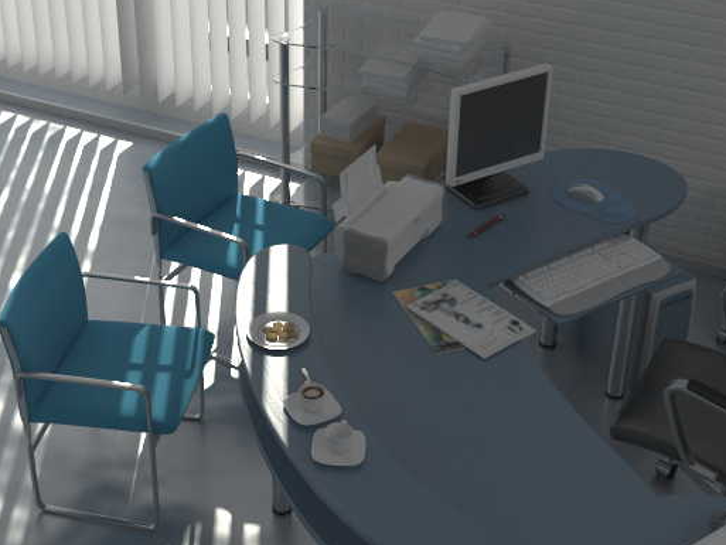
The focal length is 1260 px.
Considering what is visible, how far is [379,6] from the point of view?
16.8 ft

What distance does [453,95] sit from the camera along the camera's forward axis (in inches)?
148

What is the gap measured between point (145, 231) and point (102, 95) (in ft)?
4.28

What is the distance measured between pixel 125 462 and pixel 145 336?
1.42 feet

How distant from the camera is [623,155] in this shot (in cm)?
431

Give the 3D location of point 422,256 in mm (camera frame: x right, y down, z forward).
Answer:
(175, -48, 3752)

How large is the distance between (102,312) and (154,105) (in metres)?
1.69

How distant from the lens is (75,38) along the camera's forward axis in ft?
19.6

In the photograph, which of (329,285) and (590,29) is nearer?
(329,285)

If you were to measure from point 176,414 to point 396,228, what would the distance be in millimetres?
845

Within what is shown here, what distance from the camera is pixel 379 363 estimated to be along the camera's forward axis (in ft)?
10.9

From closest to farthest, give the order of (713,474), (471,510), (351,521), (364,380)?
(351,521) < (471,510) < (364,380) < (713,474)

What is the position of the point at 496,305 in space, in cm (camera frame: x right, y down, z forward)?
(37, 9, 354)

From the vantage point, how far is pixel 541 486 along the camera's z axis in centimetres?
297

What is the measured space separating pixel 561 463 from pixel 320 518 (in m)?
0.59

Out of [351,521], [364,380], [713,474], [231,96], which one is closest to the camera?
[351,521]

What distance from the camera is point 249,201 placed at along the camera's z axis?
4.69 meters

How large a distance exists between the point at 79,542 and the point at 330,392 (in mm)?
1230

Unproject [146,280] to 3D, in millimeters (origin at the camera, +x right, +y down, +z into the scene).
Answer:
(-691, 28, 3984)

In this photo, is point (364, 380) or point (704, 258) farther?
point (704, 258)

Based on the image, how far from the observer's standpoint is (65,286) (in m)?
3.89

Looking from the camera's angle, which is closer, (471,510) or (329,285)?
(471,510)

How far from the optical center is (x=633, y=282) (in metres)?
3.77
